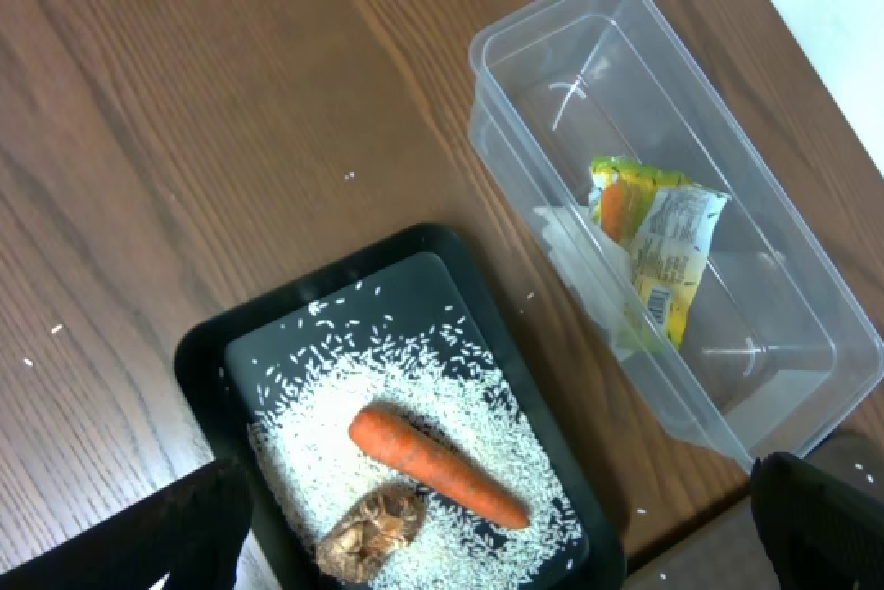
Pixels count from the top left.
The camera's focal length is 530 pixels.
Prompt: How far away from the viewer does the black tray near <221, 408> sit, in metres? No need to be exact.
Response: It's 0.33 metres away.

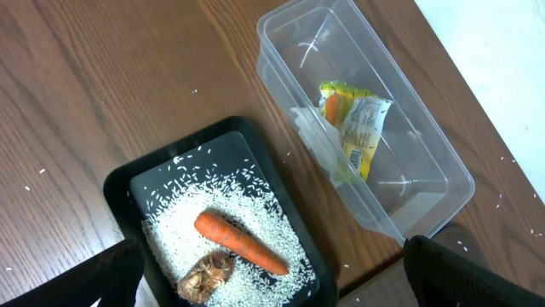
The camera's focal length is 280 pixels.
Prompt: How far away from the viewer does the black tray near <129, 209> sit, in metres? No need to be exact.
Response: It's 0.34 metres away.

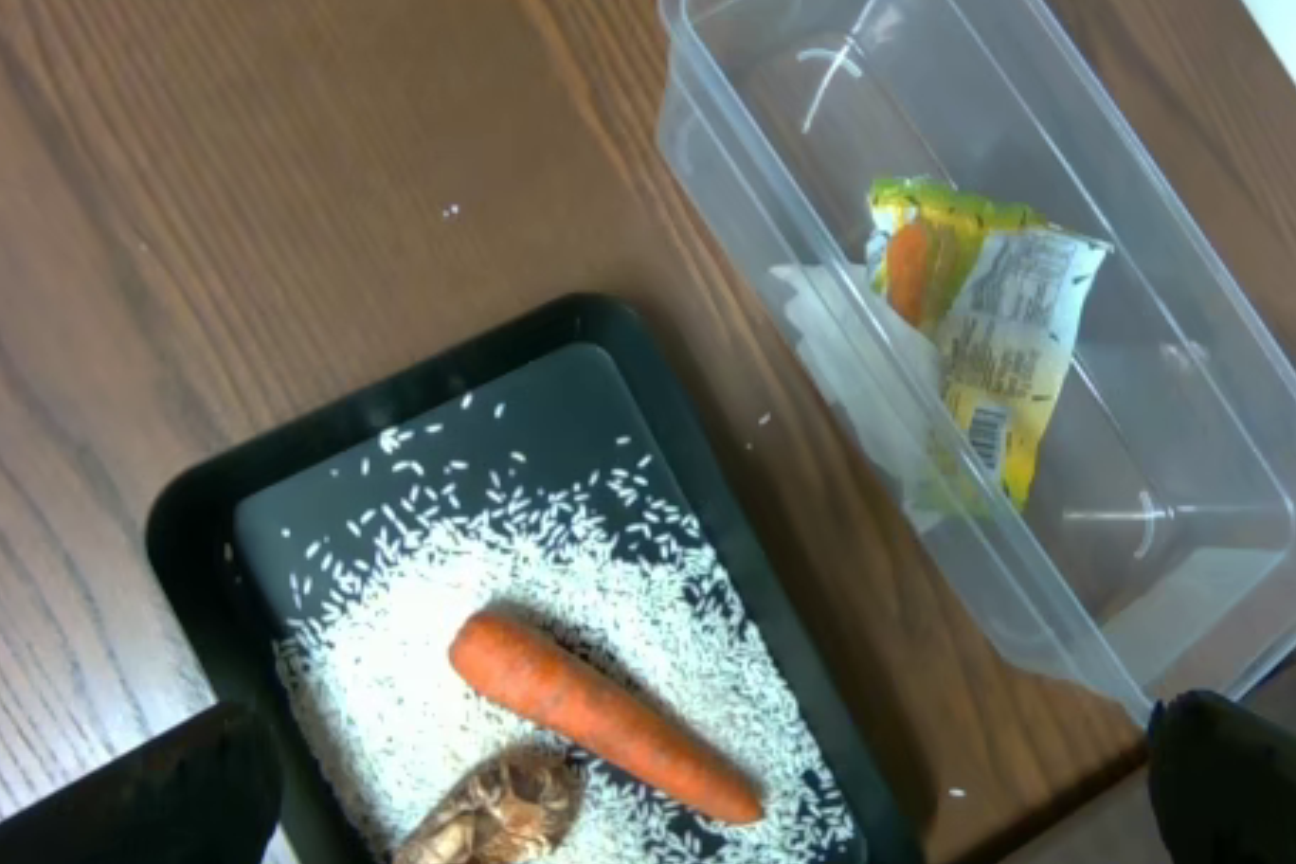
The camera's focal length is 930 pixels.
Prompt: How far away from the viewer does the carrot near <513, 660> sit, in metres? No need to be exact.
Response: It's 0.33 metres away.

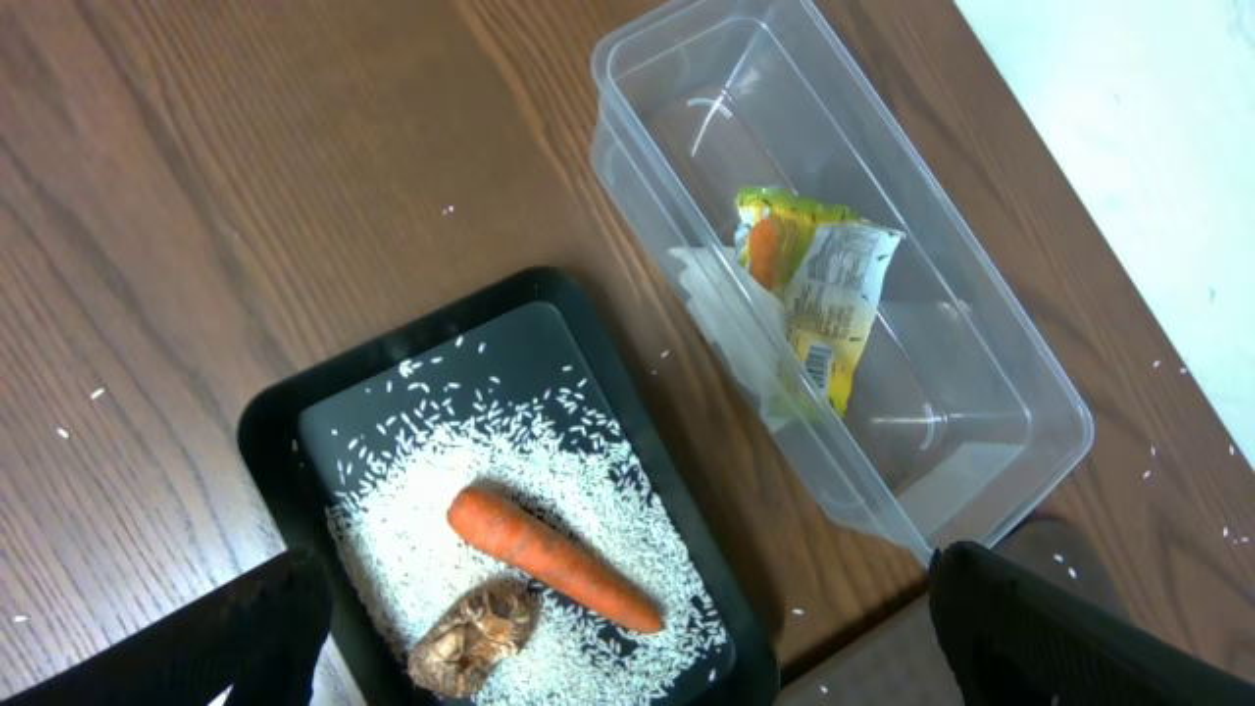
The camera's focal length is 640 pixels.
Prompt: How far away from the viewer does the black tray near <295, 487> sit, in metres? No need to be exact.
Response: It's 0.33 metres away.

